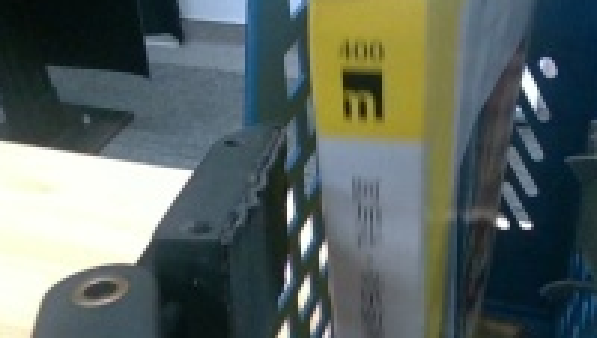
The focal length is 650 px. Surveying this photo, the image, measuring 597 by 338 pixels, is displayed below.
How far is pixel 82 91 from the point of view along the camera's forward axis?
1845 millimetres

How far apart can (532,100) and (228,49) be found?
180.1 cm

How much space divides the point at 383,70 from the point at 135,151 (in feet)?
5.144

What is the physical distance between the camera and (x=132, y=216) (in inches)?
15.67

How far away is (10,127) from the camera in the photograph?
64.68 inches

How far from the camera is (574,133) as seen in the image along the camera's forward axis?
23.8 centimetres

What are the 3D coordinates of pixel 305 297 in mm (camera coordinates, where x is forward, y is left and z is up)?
(204, -3, -39)

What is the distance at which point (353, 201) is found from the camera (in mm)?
89

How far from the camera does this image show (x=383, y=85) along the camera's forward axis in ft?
0.254

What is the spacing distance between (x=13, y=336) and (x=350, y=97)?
1.002 feet

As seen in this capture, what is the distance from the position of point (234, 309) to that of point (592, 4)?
0.185 meters

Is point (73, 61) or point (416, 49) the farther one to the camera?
point (73, 61)

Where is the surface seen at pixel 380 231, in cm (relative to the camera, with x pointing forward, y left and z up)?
(9.2, -1.2, -0.9)

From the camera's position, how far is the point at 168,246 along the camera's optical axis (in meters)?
0.072

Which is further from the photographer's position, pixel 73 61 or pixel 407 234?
pixel 73 61

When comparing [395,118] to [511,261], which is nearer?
[395,118]

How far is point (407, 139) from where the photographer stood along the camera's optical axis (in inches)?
3.20

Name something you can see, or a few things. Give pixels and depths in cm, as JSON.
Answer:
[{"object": "yellow book", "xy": [422, 148], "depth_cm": 8.2}]
